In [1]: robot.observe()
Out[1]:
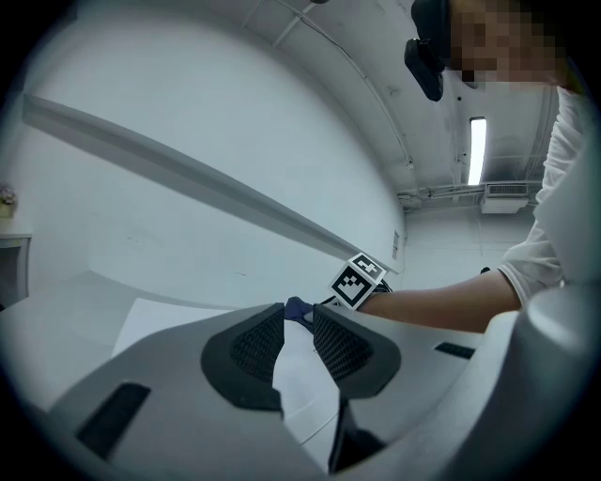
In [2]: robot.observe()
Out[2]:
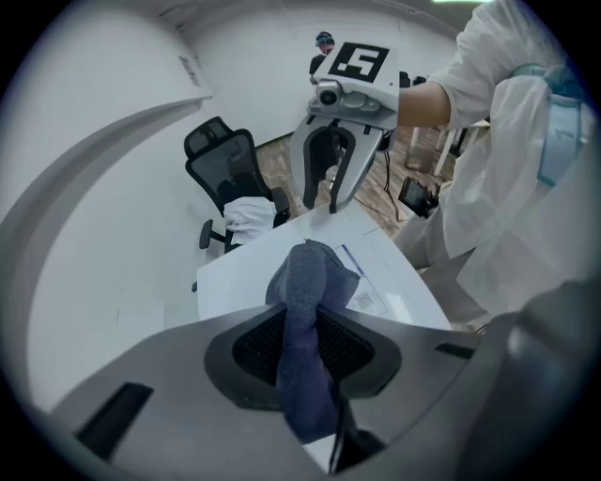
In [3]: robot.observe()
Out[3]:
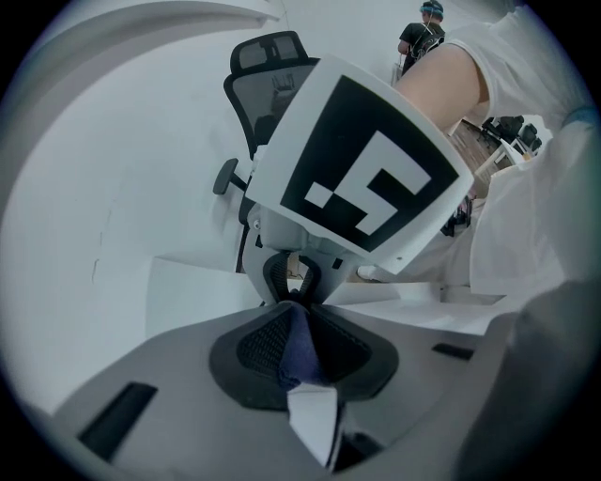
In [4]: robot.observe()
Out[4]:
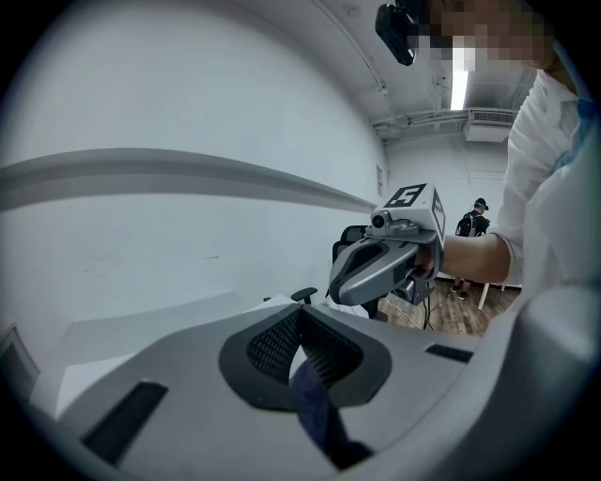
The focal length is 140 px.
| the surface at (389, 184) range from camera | 2.6 m |
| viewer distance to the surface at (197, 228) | 0.6 m |
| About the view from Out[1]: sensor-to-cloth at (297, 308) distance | 0.3 m |
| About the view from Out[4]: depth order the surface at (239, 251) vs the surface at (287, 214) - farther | The surface at (287, 214) |
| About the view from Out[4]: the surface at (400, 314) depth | 1.5 m |
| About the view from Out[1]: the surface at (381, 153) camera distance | 1.8 m |
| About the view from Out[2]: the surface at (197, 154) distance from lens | 0.7 m |
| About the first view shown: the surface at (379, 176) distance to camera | 1.9 m |
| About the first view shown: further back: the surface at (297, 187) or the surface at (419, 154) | The surface at (419, 154) |
